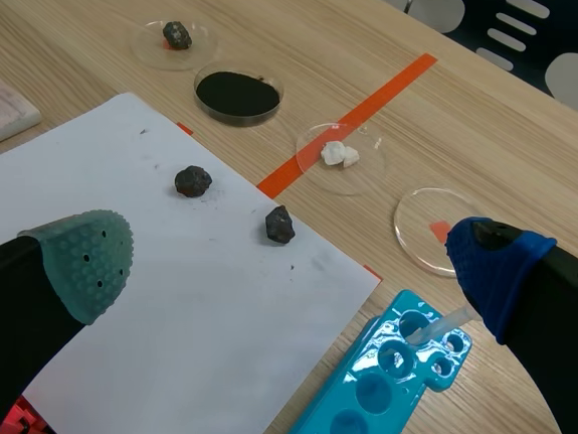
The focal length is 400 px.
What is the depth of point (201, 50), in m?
0.43
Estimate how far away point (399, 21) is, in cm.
54.3
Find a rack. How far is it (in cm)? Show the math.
Pixel: (387, 384)
Edge pixels: (332, 372), (404, 426)
Apparent span = √((404 - 332)² + (426 - 372)²) = 90 px
Actual span ≈ 4.3 cm
Depth = focal length · actual span / apparent span = 400 · 4.3 / 90 = 19.1 cm
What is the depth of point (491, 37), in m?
1.03
